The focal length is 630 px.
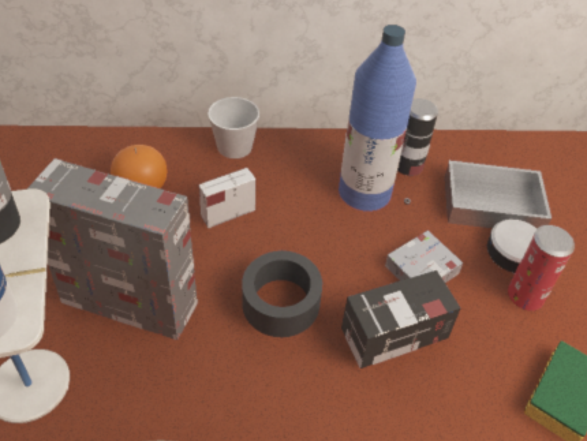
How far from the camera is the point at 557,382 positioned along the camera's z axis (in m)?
0.801

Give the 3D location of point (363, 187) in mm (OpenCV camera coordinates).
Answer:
(110, -51, 981)

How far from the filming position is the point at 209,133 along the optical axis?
1.124 m

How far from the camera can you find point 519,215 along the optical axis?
977 mm

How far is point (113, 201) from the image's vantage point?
721mm

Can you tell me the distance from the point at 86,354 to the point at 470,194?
0.632 meters

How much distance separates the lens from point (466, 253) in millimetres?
972

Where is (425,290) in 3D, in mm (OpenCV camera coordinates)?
(173, 90, 833)

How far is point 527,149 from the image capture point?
1137mm

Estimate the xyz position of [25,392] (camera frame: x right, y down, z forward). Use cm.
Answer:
(-31.6, 20.1, 79.7)

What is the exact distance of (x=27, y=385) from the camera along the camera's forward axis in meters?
0.800

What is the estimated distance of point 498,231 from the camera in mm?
958

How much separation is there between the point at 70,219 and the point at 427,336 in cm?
46.8

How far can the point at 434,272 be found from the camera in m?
0.853
